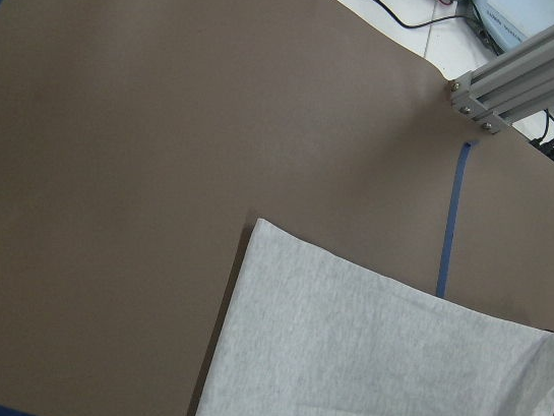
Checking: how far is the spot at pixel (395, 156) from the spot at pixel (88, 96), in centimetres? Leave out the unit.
26.2
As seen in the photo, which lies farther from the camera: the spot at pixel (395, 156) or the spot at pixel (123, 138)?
spot at pixel (395, 156)
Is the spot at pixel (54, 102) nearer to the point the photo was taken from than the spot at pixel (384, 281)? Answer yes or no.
Yes.
